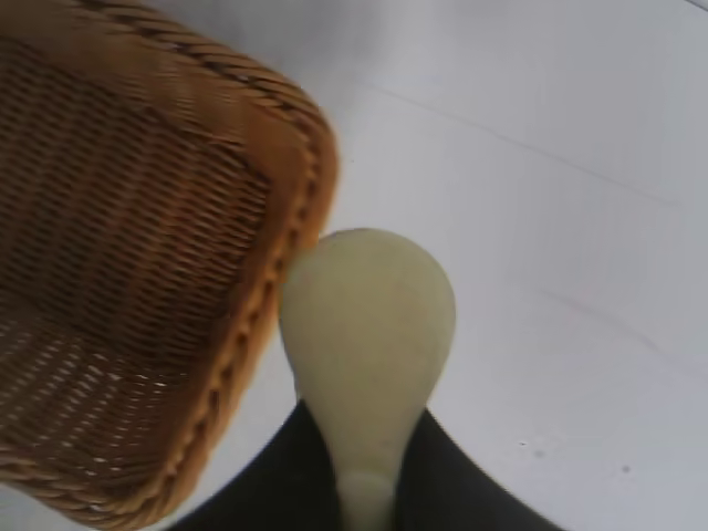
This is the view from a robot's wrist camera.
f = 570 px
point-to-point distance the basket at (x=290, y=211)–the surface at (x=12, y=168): 164 mm
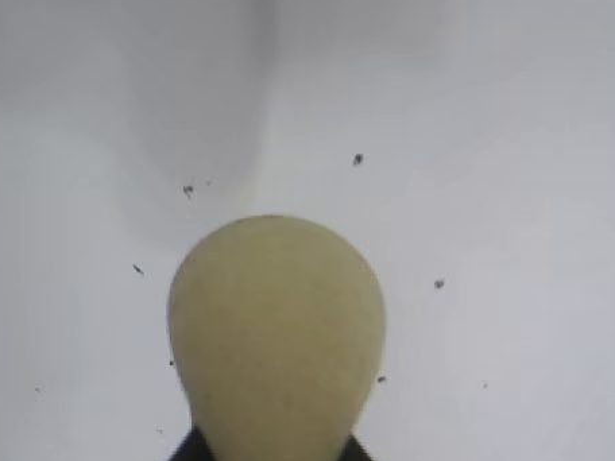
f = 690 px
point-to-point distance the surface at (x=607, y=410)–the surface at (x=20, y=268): 176 mm
